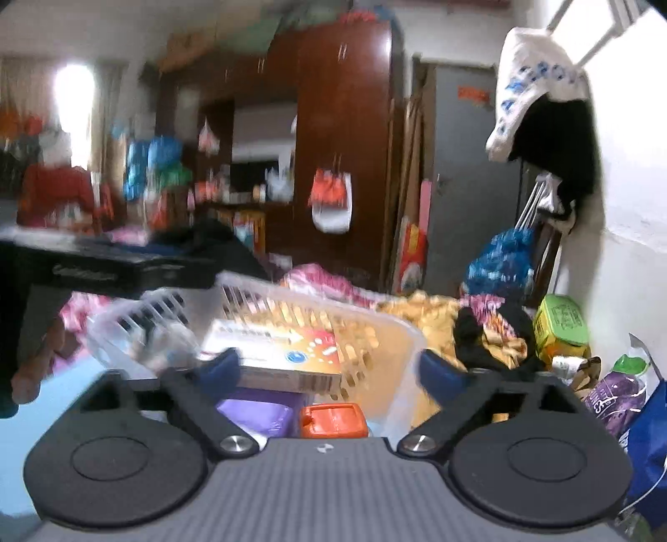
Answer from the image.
Question: Work out which of the spot at x=489, y=50 and the spot at x=94, y=123 is closer to the camera.
A. the spot at x=94, y=123
B. the spot at x=489, y=50
Answer: B

Question: What is the depth value of the spot at x=320, y=220?
A. 12.97m
B. 4.24m
C. 7.41m
D. 2.42m
Answer: D

Question: Compute the norm of the vector from the spot at x=511, y=189 to the spot at x=338, y=16.
A. 2.01m
B. 3.02m
Answer: A

Question: Please report the distance between the lens and the spot at x=338, y=16.
A. 1.93m
B. 1.11m
C. 0.37m
D. 0.64m
Answer: A

Question: Give the depth of the spot at x=511, y=189 relative to the camera.
A. 9.16m
B. 2.17m
C. 3.51m
D. 5.67m
Answer: B

Question: From the camera's point of view, is the spot at x=333, y=79 more than 1.3m away?
A. Yes
B. No
Answer: A

Question: The spot at x=320, y=184 — depth?
A. 2.35m
B. 1.09m
Answer: A

